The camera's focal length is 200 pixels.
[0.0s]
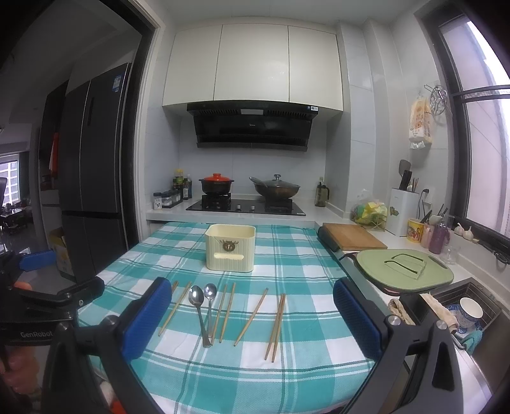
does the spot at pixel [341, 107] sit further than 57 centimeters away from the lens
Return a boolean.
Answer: True
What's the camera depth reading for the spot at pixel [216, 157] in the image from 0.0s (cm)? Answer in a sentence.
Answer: Its depth is about 157.5 centimeters.
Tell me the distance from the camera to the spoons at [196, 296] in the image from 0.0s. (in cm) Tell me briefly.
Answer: 47.0 centimeters.
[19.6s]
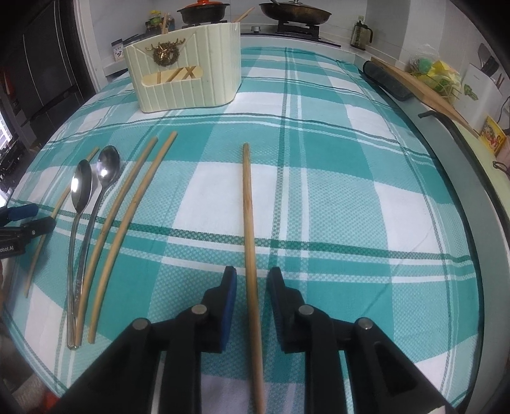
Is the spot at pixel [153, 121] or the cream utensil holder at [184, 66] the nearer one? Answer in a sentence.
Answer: The cream utensil holder at [184, 66] sits closer.
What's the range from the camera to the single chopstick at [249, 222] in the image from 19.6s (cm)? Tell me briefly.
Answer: 14.7 centimeters from the camera.
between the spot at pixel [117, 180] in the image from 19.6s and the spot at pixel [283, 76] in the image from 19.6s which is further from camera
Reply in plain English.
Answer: The spot at pixel [283, 76] in the image from 19.6s, I'd say.
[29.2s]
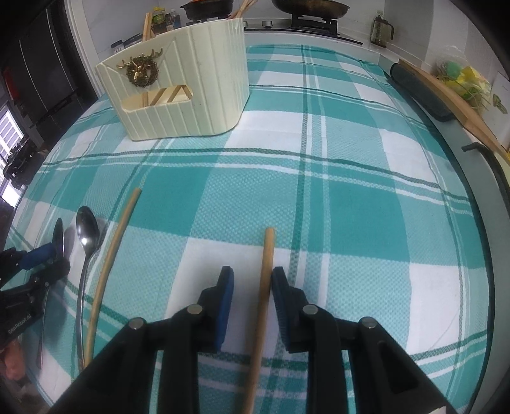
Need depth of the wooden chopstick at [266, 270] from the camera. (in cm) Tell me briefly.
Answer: Close to 12.7 centimeters.
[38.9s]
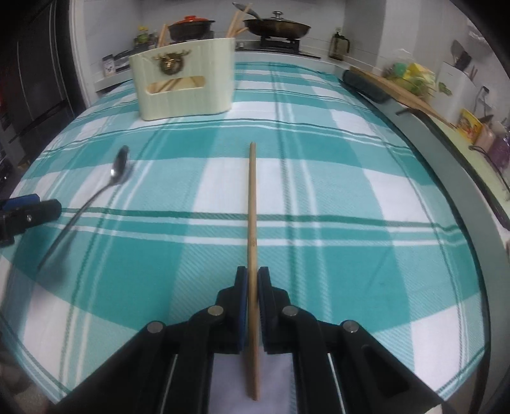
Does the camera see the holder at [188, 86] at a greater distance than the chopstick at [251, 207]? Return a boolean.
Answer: True
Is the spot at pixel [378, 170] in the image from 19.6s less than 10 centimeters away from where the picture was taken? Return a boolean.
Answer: False
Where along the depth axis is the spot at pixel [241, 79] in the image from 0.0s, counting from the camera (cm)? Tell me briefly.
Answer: 105.6 centimeters from the camera.
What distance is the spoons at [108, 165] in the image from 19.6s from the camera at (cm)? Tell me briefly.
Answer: Close to 16.3 centimeters.
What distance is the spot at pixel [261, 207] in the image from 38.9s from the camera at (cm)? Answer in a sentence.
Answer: Its depth is about 16.3 centimeters.
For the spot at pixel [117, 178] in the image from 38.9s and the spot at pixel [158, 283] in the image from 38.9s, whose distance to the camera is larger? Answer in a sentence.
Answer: The spot at pixel [117, 178] in the image from 38.9s is the more distant one.
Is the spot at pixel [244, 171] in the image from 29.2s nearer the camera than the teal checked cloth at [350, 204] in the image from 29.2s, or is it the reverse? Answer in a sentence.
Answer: That would be the teal checked cloth at [350, 204] in the image from 29.2s.
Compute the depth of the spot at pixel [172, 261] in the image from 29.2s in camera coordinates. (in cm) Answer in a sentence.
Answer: The camera is 13.5 centimeters from the spot at pixel [172, 261] in the image from 29.2s.
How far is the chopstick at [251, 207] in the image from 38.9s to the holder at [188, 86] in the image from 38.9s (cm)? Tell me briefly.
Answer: About 22.4 centimeters.
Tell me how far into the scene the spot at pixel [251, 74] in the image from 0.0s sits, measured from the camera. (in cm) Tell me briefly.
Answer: 104.5 centimeters or so.
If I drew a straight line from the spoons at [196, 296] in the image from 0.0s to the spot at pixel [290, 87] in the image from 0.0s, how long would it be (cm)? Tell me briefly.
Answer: Somewhere around 129.0 centimeters.
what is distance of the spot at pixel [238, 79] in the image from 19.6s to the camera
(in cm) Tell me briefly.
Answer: Roughly 26.2 centimeters.
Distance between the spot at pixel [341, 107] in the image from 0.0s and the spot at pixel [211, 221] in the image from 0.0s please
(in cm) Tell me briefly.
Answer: Roughly 115.2 centimeters.
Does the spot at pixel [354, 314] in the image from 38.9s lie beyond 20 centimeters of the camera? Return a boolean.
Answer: False
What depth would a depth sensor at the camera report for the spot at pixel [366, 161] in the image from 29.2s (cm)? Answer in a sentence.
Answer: That's 17.0 centimeters.
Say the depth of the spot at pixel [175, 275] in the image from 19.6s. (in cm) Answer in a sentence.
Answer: It's roughly 12.6 centimeters from the lens.
